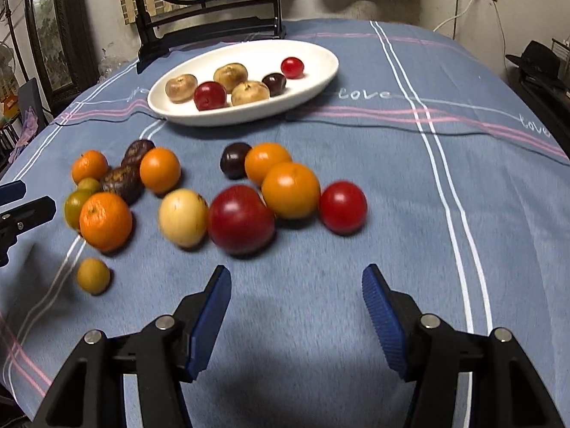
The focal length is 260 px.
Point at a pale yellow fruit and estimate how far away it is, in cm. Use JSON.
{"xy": [183, 216], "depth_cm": 15.3}
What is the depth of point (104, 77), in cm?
103.6
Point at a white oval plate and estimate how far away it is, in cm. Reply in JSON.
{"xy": [324, 64], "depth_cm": 32.4}
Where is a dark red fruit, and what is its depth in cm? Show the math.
Location: (241, 218)
Edges: (218, 194), (260, 250)
Apparent size = sqrt((260 - 218)^2 + (250 - 194)^2) = 70 px
True size: about 4.2 cm
Distance from the camera = focal length * true size / apparent size = 260 * 4.2 / 70 = 15.6 cm
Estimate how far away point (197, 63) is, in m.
0.37
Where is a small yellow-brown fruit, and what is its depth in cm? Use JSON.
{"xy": [93, 275], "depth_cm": 13.9}
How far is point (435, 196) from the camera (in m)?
0.19
